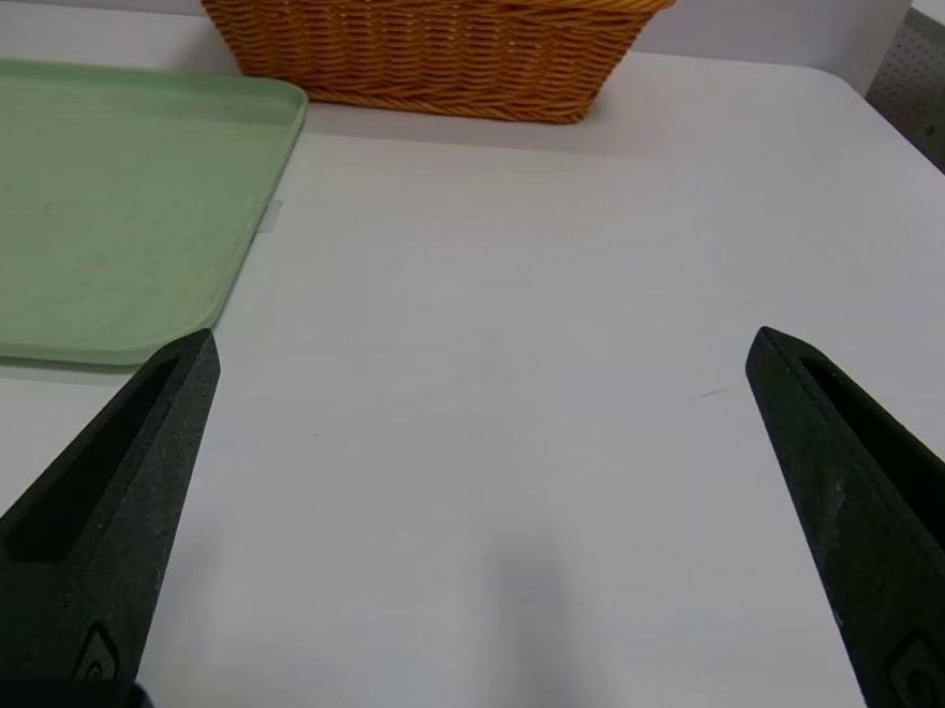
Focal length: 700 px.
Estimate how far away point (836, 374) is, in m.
0.101
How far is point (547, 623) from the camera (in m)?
0.197
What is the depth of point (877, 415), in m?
0.093
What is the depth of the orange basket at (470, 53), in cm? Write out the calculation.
True size: about 23.6 cm
Edges: (235, 56), (622, 56)
Size in pixels = 622 - 235 = 387 px
Distance = focal length * true size / size in pixels = 700 * 23.6 / 387 = 42.7 cm
